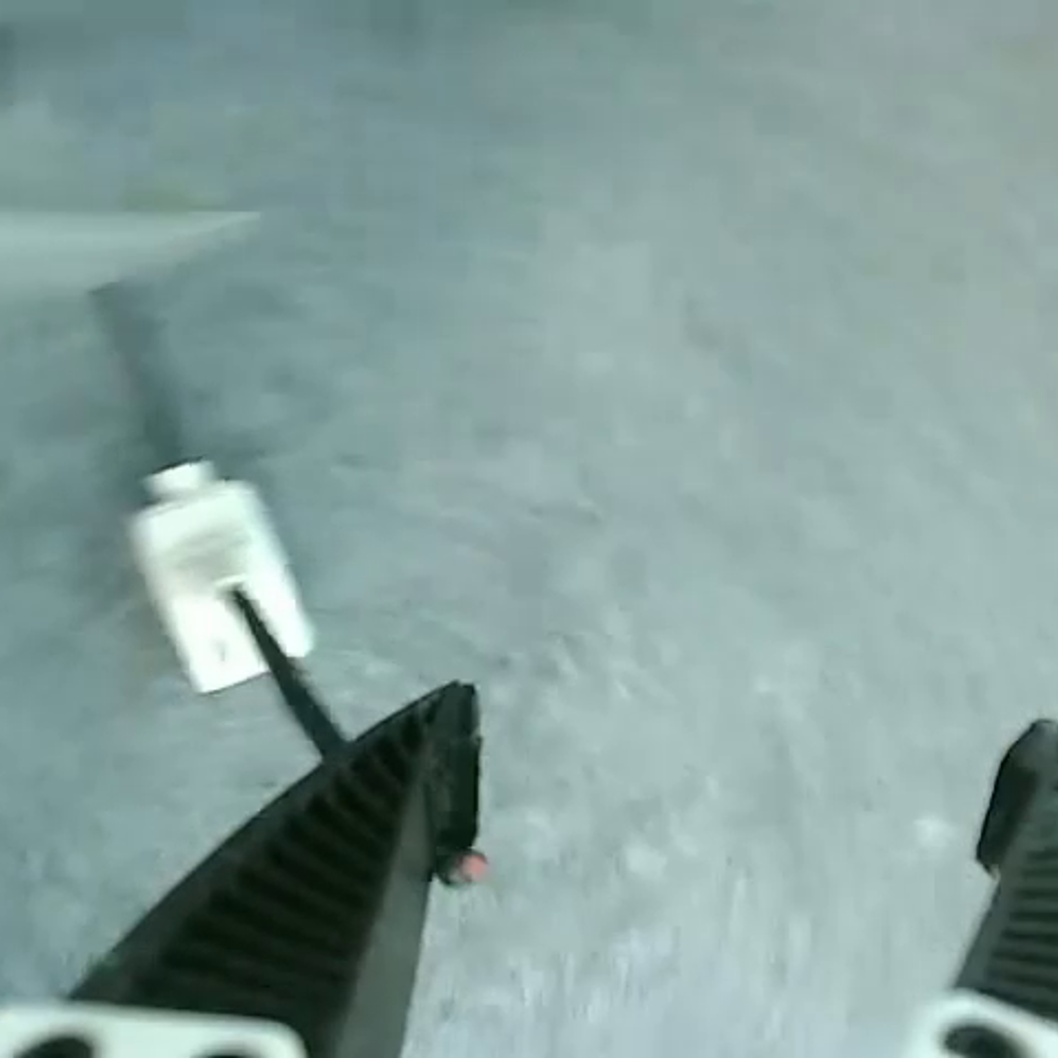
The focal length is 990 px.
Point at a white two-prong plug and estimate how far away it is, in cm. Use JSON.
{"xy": [206, 545], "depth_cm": 24.6}
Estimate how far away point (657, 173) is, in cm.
29.0
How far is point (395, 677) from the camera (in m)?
0.281
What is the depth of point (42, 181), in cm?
24.4
